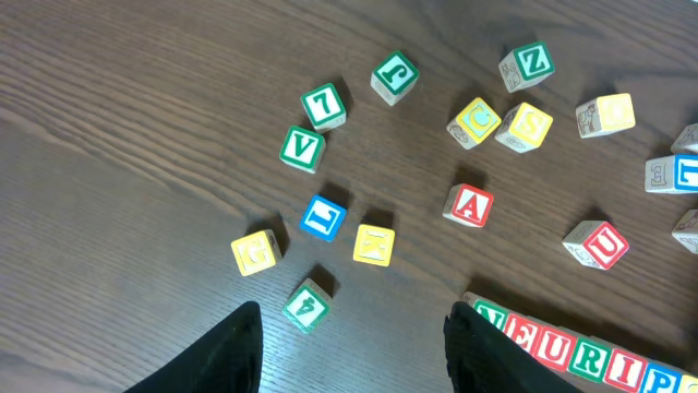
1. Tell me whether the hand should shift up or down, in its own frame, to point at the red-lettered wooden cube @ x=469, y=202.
down
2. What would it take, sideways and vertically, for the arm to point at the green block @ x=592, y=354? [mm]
right: 199; down: 171
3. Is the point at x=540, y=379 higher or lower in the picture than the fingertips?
lower
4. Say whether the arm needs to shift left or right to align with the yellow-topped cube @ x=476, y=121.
right
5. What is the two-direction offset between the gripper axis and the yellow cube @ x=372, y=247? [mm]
right: 18; down: 94
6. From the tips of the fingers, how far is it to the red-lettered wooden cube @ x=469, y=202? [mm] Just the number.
225
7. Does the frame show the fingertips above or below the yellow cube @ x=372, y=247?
below
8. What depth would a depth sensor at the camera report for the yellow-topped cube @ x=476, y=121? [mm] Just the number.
298
